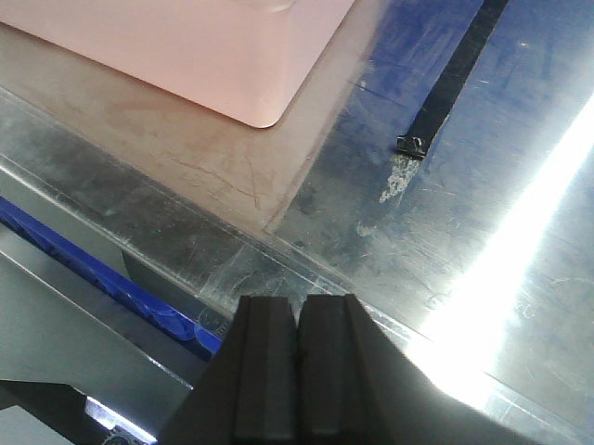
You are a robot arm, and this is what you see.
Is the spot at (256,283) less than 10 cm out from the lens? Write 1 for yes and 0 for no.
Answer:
0
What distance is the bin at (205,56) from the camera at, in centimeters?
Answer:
23 cm
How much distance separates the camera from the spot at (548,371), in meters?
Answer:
0.20 m
